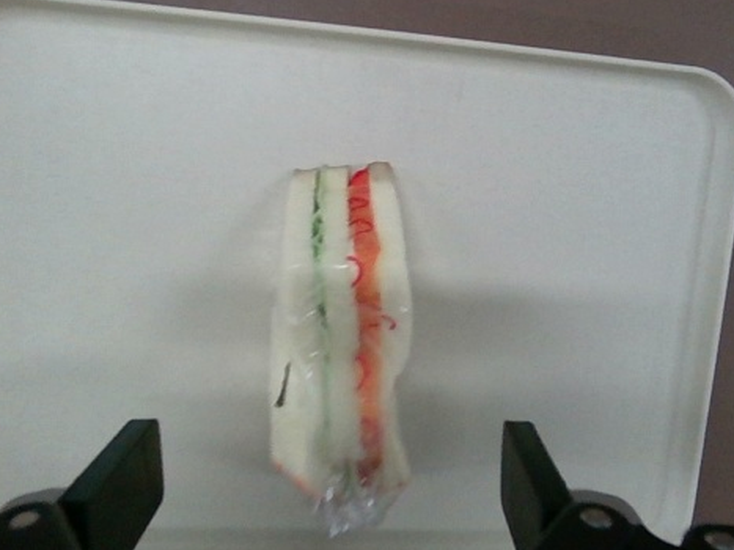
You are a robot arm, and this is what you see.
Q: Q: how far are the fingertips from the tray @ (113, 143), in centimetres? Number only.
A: 18.4
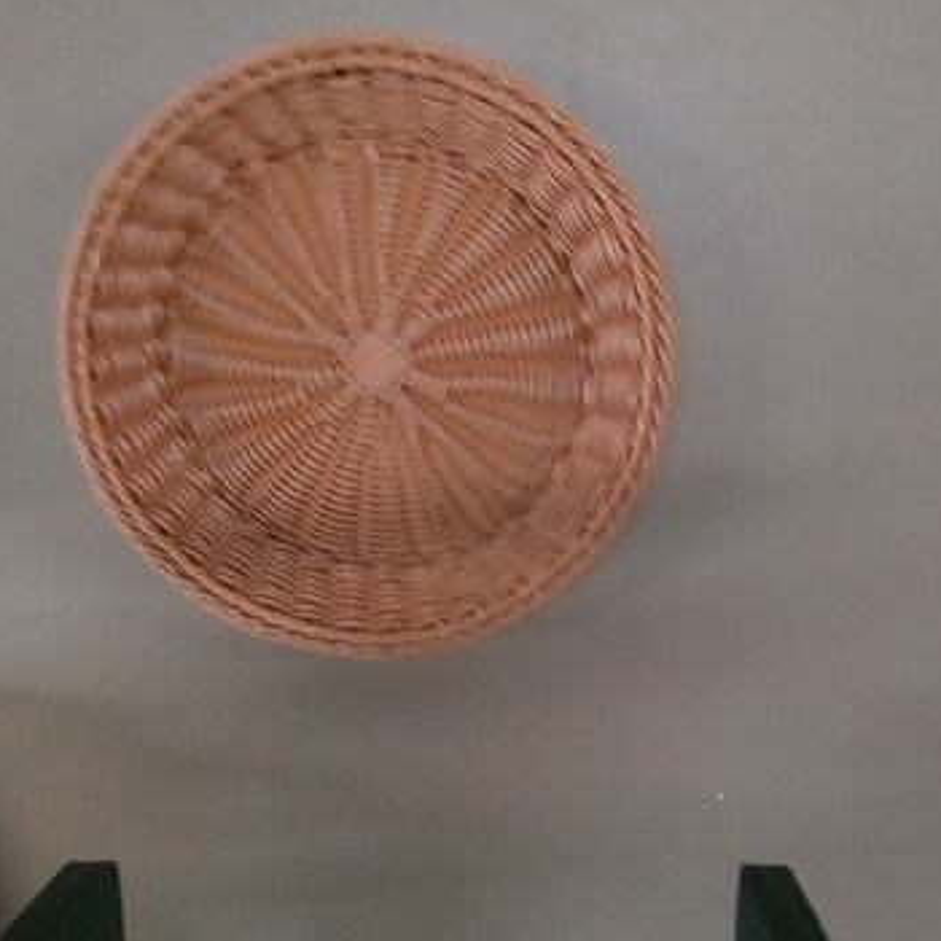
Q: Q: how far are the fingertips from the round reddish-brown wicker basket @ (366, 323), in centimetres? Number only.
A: 41.2
